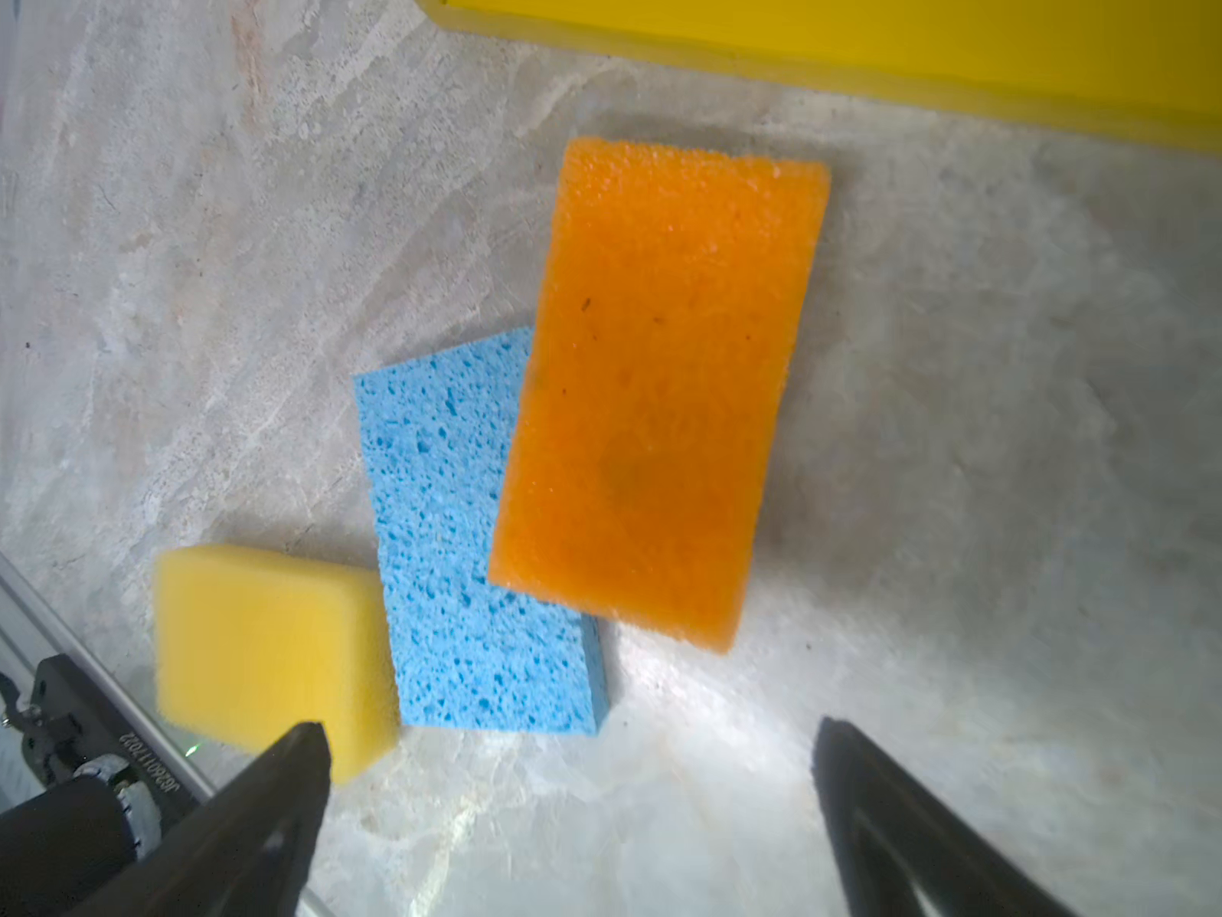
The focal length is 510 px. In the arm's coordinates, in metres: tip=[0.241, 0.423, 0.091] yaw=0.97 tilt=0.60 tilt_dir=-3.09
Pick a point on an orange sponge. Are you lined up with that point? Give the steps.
Orange sponge: at (655, 387)
Going straight down, the gripper lands at: (657, 625)
Offset right in the picture ≈ 0.007 m
Offset up in the picture ≈ 0.068 m
Picture right, in the arm's axes = (cos(yaw), sin(yaw)) = (cos(0.97), sin(0.97)) = (0.565, 0.825)
Picture up, in the arm's axes = (-sin(yaw), cos(yaw)) = (-0.825, 0.565)
Move = offset right × picture right + offset up × picture up = 0.007 × (0.565, 0.825) + 0.068 × (-0.825, 0.565) = (-0.052, 0.044) m
New position = tip + move = (0.241, 0.423) + (-0.052, 0.044) = (0.189, 0.467) m
Distance to move = √((-0.052)² + 0.044²) = 0.068 m
Lined up (within 0.02 m)? 0.068 ≥ 0.02, so no
